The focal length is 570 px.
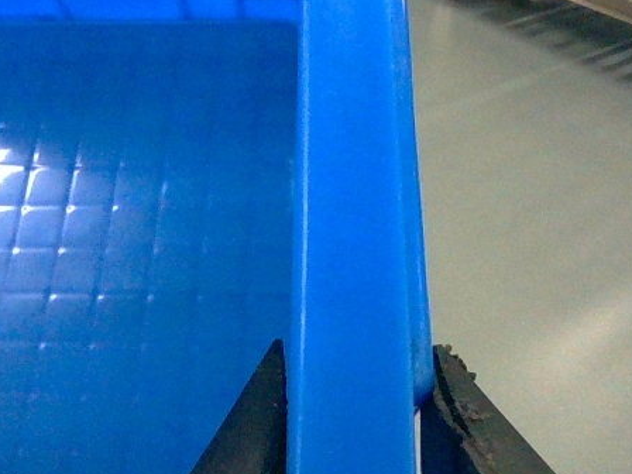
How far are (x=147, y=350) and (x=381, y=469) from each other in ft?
0.581

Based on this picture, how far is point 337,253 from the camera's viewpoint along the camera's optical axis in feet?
0.257

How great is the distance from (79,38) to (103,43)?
0.041 ft

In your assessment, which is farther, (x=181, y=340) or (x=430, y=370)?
(x=181, y=340)

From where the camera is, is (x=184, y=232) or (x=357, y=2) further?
(x=184, y=232)

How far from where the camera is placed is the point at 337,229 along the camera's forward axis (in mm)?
79

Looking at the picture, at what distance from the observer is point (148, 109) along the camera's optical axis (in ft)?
0.897

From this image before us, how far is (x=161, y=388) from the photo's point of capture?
22.3 cm

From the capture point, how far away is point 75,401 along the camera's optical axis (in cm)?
22.1

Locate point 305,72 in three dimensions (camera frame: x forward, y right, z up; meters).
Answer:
(0.088, -0.002, 0.026)

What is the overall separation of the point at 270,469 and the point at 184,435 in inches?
6.54

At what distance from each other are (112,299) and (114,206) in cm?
4.5

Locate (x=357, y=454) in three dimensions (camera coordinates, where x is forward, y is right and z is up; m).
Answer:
(0.070, 0.005, -0.027)

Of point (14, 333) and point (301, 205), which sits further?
point (14, 333)

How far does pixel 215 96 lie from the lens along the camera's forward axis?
274 millimetres

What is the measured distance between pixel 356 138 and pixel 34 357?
7.84 inches

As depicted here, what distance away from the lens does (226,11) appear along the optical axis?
0.272 metres

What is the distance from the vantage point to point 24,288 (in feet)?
0.793

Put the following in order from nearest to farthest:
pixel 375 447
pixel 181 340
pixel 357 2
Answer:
pixel 375 447 < pixel 357 2 < pixel 181 340

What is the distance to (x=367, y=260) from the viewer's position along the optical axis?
0.078 meters

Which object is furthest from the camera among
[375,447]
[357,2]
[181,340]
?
[181,340]

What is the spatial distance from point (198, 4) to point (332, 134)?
0.216 m

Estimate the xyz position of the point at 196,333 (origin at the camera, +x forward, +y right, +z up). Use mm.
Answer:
(231, -48, -39)
